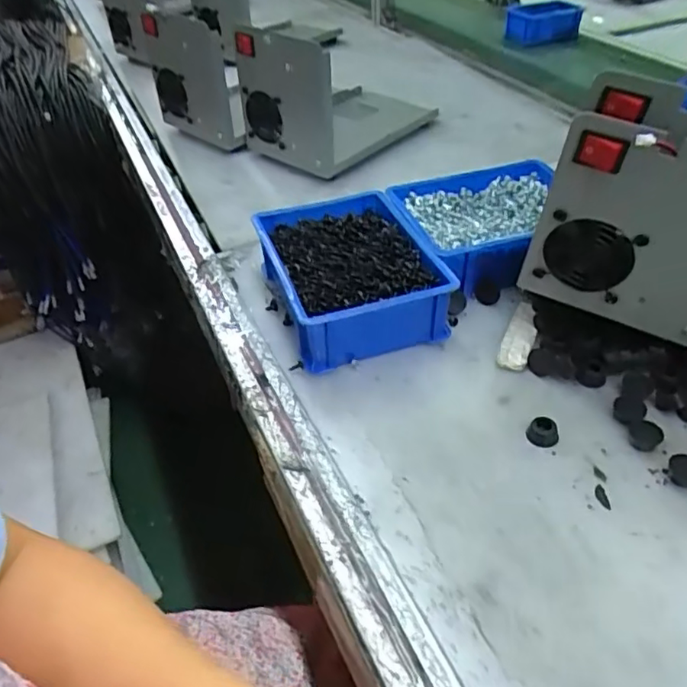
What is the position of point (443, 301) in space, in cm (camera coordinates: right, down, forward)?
(8.8, -3.7, 51.3)

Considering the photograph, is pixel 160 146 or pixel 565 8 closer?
pixel 160 146

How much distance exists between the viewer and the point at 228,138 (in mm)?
824

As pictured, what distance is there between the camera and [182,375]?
136.4 cm

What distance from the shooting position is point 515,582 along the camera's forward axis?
377 millimetres

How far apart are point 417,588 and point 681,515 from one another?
194 millimetres

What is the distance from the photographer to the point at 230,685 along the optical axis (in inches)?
10.62

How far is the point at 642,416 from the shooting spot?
459 mm

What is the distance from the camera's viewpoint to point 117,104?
38.72 inches

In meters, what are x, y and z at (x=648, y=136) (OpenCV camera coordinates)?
(0.189, -0.129, 0.363)

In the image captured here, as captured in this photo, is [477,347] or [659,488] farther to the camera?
[477,347]

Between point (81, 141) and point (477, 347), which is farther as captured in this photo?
point (81, 141)

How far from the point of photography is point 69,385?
43.47 inches

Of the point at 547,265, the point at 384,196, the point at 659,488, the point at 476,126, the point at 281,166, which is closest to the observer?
the point at 659,488

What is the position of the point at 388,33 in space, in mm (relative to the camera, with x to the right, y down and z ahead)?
(94, -635, 1219)

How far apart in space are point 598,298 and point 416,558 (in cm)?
25.9

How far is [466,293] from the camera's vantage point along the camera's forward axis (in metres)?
0.585

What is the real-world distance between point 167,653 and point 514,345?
1.227ft

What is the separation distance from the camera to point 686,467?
0.421 m

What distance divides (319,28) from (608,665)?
1275 mm

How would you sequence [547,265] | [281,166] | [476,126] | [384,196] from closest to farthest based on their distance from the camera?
[547,265] < [384,196] < [281,166] < [476,126]

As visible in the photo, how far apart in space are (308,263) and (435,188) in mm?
191

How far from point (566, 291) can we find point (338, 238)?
0.223 metres
